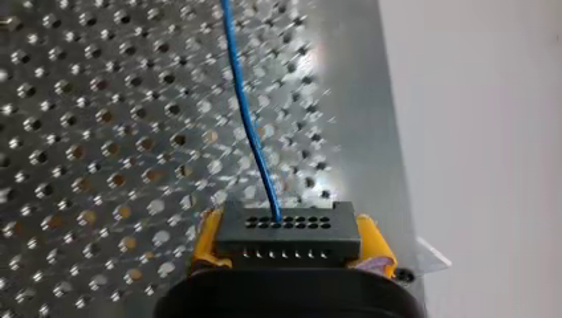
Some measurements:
The z-distance from the camera to the point at 122,240 is 24.5 cm.
Looking at the point at 211,52 and the point at 471,158, what sits nearer the lens is the point at 211,52.
Out of the point at 464,260 and the point at 20,211, the one further from the camera is the point at 464,260.
The picture puts the point at 228,117 at a depth of 26.0 cm.
Measured from the camera, the point at 72,40 is 24.1 cm away.
